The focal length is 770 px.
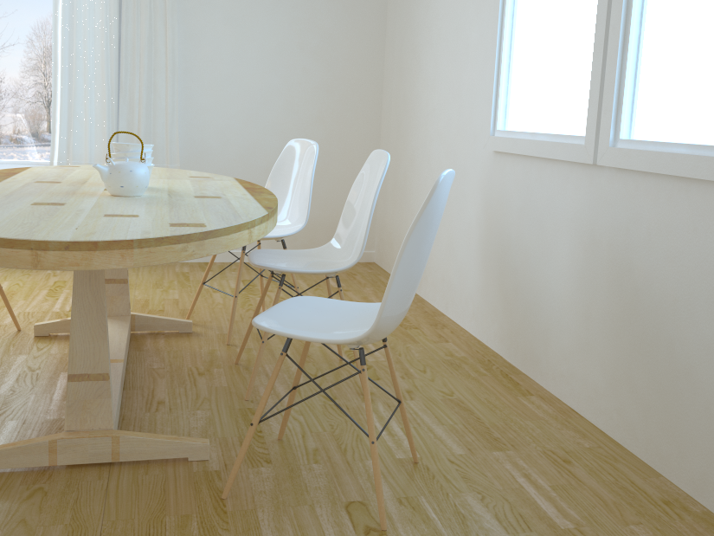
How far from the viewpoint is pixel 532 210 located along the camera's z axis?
3123mm

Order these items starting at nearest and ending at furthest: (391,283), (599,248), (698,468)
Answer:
(391,283)
(698,468)
(599,248)

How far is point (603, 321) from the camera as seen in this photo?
2635mm

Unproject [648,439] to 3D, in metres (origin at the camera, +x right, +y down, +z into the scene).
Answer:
(0.90, 0.53, 2.41)

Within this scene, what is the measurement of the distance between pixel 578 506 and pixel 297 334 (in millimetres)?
915

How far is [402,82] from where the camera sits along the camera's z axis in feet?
15.7

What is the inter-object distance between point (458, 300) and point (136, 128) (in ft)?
7.68

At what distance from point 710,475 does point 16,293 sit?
3420mm

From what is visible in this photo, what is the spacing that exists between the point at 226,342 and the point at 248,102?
213 cm

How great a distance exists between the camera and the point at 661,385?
2.34 metres

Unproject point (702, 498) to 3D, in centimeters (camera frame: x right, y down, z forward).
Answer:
(96, 64, 217)

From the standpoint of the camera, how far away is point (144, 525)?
1929 millimetres

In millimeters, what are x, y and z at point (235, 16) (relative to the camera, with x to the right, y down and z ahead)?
(-784, -1630, 4879)

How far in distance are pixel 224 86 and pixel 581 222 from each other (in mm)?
2938

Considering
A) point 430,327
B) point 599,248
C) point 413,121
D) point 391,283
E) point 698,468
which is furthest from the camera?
point 413,121

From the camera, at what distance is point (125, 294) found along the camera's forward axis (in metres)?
3.39

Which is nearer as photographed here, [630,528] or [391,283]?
[391,283]

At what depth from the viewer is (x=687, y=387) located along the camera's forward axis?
2223 millimetres

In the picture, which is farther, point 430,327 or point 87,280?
point 430,327

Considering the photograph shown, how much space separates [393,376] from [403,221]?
8.59 feet

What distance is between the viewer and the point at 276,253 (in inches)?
120

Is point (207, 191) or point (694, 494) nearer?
point (694, 494)

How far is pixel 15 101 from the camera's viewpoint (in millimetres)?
4752
